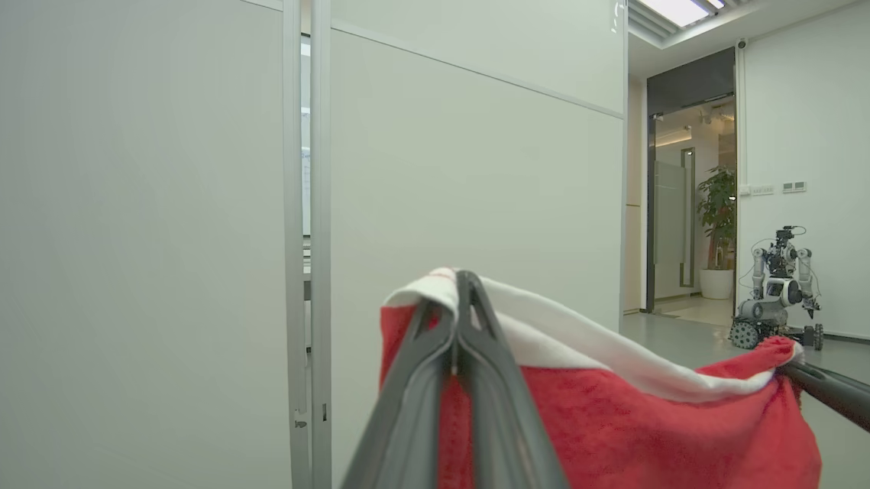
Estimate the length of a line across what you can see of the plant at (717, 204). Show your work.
Real size ≈ 111.1 cm
Endpoints: (717, 166), (717, 269)
Apparent size = 269 − 166 = 103 px
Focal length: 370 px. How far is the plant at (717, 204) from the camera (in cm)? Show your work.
Distance = focal length × real size / apparent size = 370 × 111.1 / 103 = 399.1 cm
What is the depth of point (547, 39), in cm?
103.8
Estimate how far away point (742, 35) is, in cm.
310.6
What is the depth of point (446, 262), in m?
0.88
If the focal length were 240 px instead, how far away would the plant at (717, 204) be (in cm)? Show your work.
Distance = focal length × real size / apparent size = 240 × 111.1 / 103 = 258.9 cm
